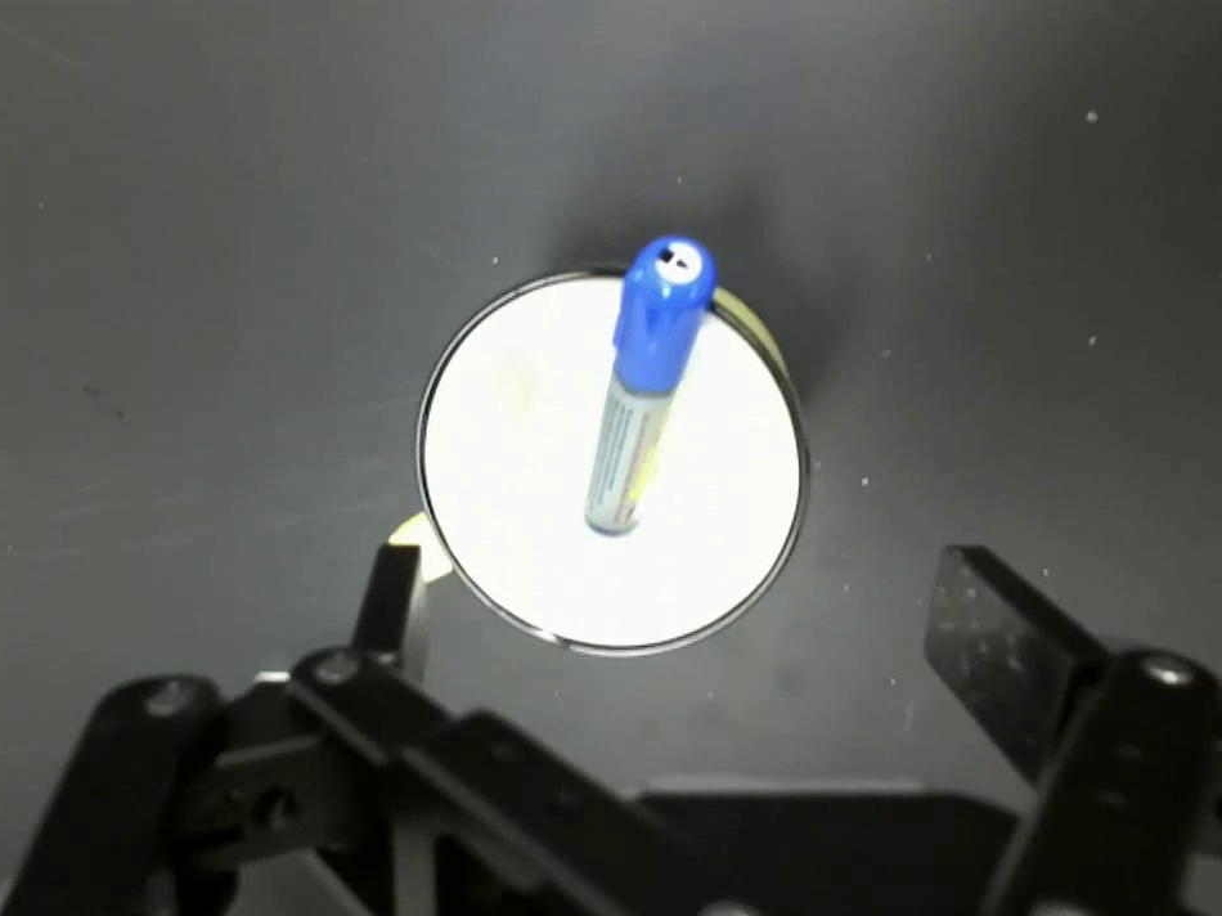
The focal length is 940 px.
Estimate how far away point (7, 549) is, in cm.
40.4
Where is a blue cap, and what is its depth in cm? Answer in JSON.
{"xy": [670, 281], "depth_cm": 18.9}
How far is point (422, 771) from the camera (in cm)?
9.0
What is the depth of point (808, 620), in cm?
31.0
